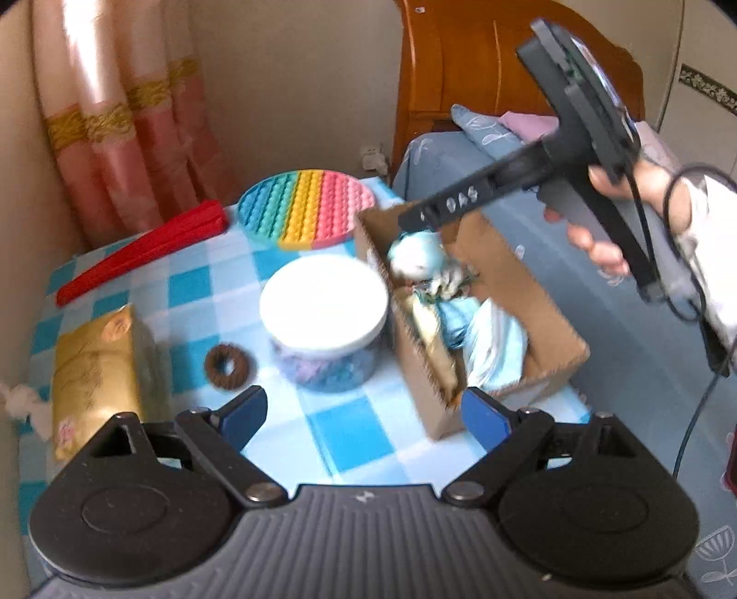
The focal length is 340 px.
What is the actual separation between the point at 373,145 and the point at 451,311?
110.6cm

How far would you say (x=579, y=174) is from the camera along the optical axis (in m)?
0.157

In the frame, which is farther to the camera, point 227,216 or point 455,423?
point 227,216

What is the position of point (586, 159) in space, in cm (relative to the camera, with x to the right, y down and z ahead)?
(12.0, -8.1, 14.4)

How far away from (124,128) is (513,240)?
2.656ft

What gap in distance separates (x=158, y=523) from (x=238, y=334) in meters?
0.293

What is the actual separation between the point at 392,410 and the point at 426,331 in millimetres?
72

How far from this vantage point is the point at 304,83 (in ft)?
3.059

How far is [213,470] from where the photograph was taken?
0.213 feet

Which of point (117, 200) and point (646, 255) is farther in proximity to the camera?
point (117, 200)

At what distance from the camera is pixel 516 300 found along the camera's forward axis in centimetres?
31.8

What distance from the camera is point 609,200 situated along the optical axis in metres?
0.158

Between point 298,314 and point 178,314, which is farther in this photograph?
point 178,314

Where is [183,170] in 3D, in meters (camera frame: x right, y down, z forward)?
(-0.359, -0.274, 0.569)

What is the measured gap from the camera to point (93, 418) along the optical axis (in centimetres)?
18.5

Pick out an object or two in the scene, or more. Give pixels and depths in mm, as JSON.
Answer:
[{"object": "blurred blue plush toy", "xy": [414, 258], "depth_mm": 319}, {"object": "gold tissue pack", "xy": [92, 364], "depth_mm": 214}, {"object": "white-lidded jar", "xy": [322, 304], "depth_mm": 258}, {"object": "rainbow pop-it disc", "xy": [306, 207], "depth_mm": 460}, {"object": "red folded fan", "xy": [143, 251], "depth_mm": 383}, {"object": "brown scrunchie", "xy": [227, 367], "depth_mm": 293}]

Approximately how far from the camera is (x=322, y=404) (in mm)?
278

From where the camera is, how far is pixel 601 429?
0.075m
